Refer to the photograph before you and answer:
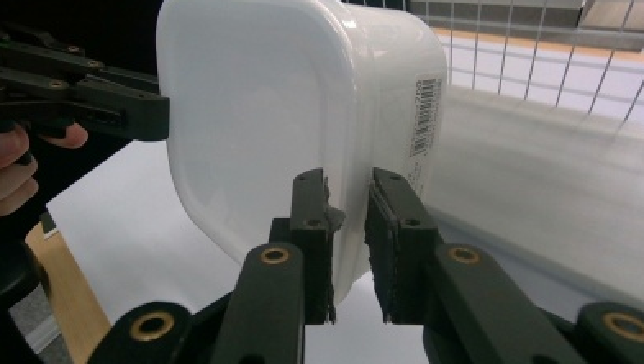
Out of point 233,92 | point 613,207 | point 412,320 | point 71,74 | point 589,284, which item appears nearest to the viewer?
point 412,320

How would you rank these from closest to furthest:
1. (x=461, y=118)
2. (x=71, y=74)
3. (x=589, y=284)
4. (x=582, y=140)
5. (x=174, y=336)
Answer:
(x=174, y=336)
(x=71, y=74)
(x=589, y=284)
(x=582, y=140)
(x=461, y=118)

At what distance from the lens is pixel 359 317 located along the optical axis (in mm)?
259

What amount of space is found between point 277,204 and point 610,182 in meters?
0.25

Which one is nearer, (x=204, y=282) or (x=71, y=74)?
(x=71, y=74)

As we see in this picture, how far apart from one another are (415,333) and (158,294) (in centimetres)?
22.2

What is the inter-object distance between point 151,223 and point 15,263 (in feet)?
0.47

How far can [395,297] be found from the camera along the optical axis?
0.08 m

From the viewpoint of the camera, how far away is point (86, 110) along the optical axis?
0.16 m

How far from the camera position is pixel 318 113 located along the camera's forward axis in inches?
4.43

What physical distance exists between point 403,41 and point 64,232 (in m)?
0.45

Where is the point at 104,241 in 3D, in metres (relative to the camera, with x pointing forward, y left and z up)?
(0.376, 0.235, -0.064)

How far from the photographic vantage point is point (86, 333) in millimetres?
321

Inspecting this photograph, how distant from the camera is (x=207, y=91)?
0.17m

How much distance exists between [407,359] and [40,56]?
10.78 inches

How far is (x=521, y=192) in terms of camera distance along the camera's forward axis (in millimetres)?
273

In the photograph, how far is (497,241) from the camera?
25.7cm

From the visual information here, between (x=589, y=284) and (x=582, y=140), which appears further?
(x=582, y=140)

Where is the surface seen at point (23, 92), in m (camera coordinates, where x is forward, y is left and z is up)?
(0.150, 0.129, 0.039)

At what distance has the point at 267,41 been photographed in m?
0.12

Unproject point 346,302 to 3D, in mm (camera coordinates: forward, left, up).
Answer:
(268, -18, -90)

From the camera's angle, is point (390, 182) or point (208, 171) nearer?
point (390, 182)

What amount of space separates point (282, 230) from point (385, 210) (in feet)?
0.08
